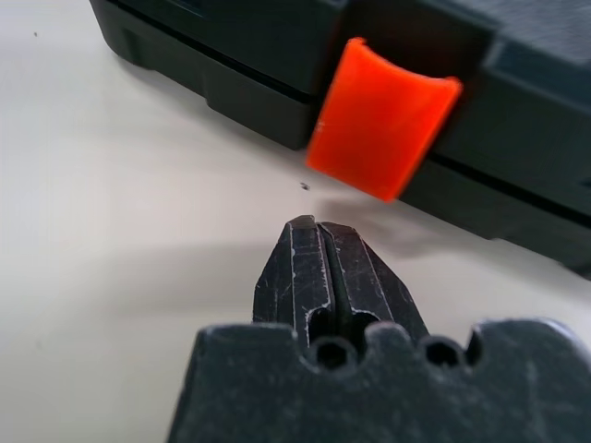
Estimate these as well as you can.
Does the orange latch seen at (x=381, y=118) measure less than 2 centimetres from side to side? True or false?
False

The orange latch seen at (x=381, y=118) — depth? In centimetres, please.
9.6

